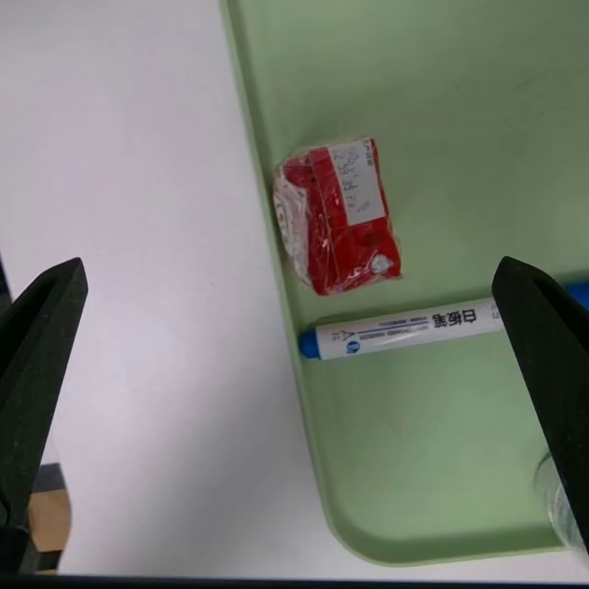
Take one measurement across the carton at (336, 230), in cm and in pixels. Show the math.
Physical size ≈ 4.5 cm
Edges: (318, 146), (349, 290)
Size in the image = √((349 − 318)² + (290 − 146)²) = 147 px
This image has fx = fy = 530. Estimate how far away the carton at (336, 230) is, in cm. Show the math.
Depth = focal length × physical size ÷ size in the image = 530 × 4.5 ÷ 147 = 16.2 cm
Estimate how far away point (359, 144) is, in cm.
15.9
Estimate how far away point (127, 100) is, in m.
0.254
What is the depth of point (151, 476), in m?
0.288
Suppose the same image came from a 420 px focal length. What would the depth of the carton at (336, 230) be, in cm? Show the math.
Depth = focal length × physical size ÷ size in the image = 420 × 4.5 ÷ 147 = 12.9 cm
